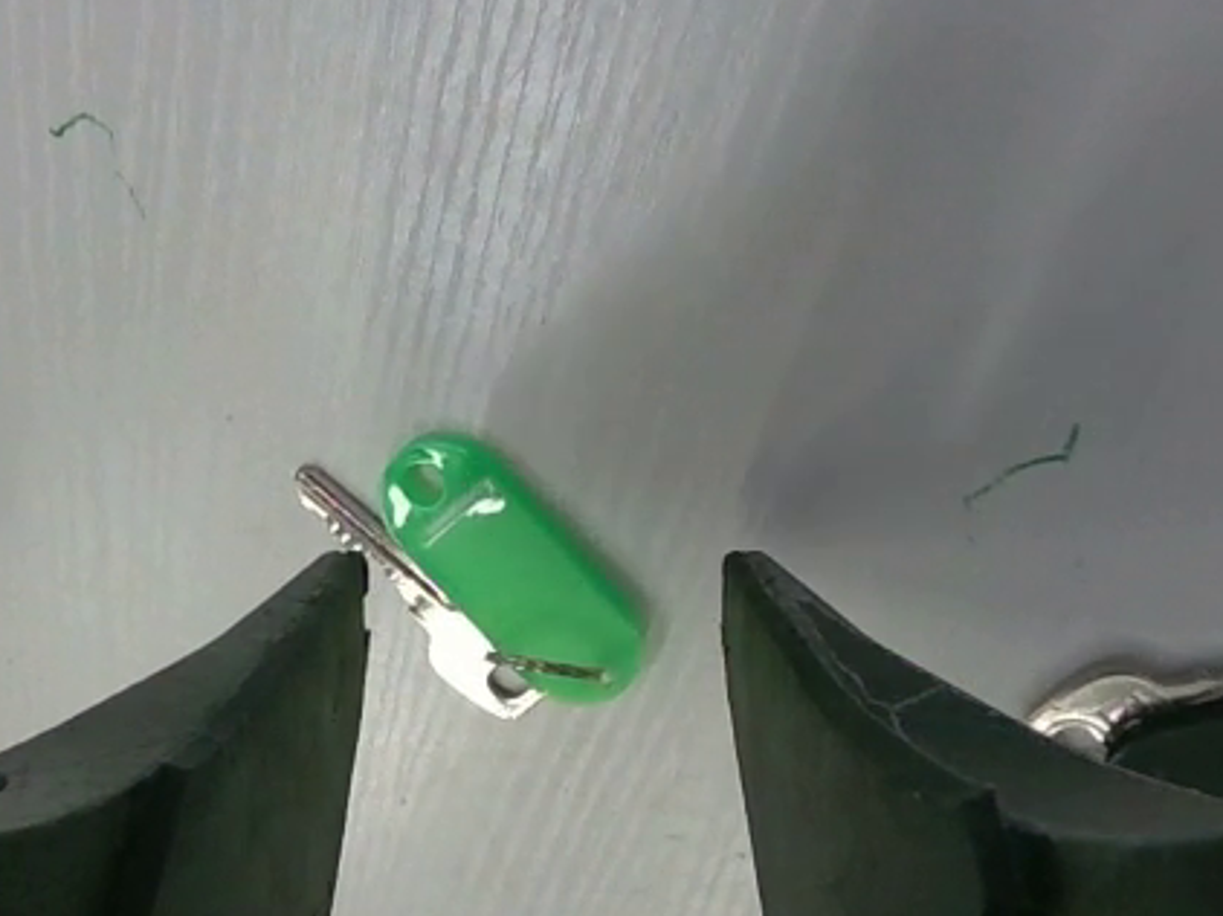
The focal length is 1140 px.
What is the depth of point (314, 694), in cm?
11.1
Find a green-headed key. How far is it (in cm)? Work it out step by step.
Position in the image: (465, 514)
Edge pixels: (403, 447), (621, 688)
Size in the image = √((621 − 403)² + (688 − 447)²) = 325 px
Actual size ≈ 4.9 cm
Distance from the camera = focal length × actual size / size in the image = 1140 × 4.9 / 325 = 17.2 cm
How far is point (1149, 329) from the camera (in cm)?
12.5
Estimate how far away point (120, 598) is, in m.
0.210
